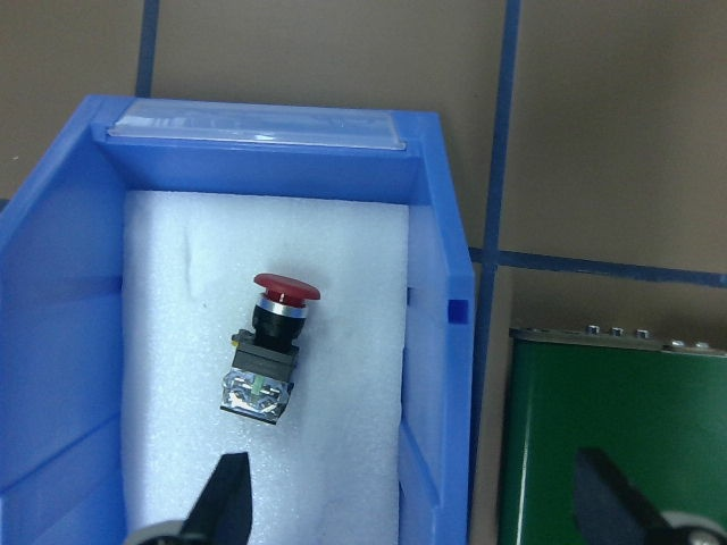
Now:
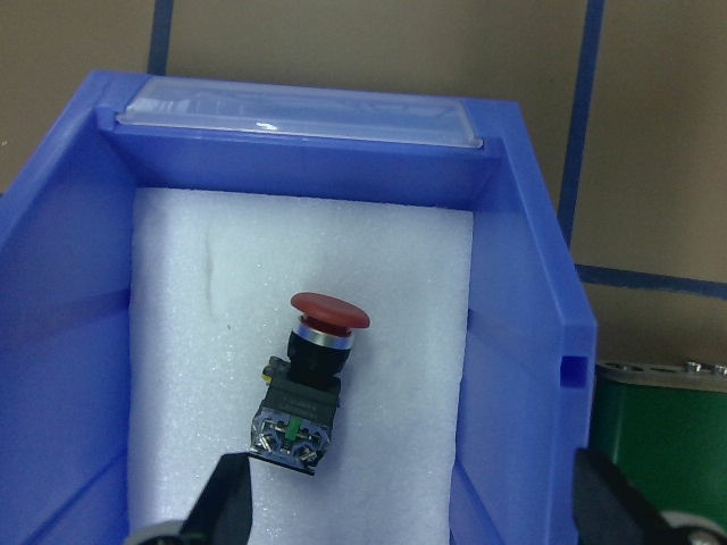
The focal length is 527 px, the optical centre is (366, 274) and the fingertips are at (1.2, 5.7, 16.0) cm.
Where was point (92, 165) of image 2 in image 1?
[88, 172]
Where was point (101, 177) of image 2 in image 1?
[96, 182]
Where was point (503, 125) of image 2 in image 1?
[423, 131]
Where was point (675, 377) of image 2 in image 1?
[577, 336]
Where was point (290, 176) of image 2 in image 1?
[253, 178]
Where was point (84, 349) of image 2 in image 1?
[83, 325]
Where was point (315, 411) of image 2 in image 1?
[276, 370]
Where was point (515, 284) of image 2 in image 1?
[430, 257]
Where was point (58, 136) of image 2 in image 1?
[59, 148]
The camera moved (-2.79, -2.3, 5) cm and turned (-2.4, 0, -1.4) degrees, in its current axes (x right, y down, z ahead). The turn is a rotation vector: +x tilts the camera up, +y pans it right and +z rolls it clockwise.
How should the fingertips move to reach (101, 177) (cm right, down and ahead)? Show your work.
Match in image 1: (96, 182)
Lens distortion: small
Corrected for the turn = (96, 182) rotated by (2.4, 0, 1.4) degrees = (96, 152)
Parallax in y = 152 - 177 = -25 px
Pixels from centre = 152 - 274 = -122 px
Depth = (focal length * move down - pixels from centre * move ahead) / parallax = (527 * (-2.3) - (-122) * 5) / (-25) = (-1212.1 - (-610)) / (-25) = -602.1 / (-25) = 24.1 cm
Right of the camera = (x - centre x) * depth / focal length = (101 - 366) * 24.1 / 527 = -12.1 cm
Down from the camera = (y - centre y) * depth / focal length = (177 - 274) * 24.1 / 527 = -4.4 cm
Offset = (right, down, depth) - fingertips = (-12.1, -4.4, 24.1) - (1.2, 5.7, 16.0) = (-13.3, -10.1, 8.1) cm
If I closed now, would that point be between the fingertips? no
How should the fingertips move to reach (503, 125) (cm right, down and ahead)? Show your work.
Match in image 1: (423, 131)
Lens distortion: small
Corrected for the turn = (423, 131) rotated by (2.4, 0, 1.4) degrees = (427, 108)
Parallax in x = 427 - 503 = -76 px
Pixels from centre = 427 - 366 = 61 px
Depth = (focal length * move right - pixels from centre * move ahead) / parallax = (527 * (-2.79) - 61 * 5) / (-76) = (-1470.33 - 305) / (-76) = -1775.33 / (-76) = 23.4 cm
Right of the camera = (x - centre x) * depth / focal length = (503 - 366) * 23.4 / 527 = 6.1 cm
Down from the camera = (y - centre y) * depth / focal length = (125 - 274) * 23.4 / 527 = -6.6 cm
Offset = (right, down, depth) - fingertips = (6.1, -6.6, 23.4) - (1.2, 5.7, 16.0) = (4.9, -12.3, 7.4) cm
If I closed now, would that point be between the fingertips? no
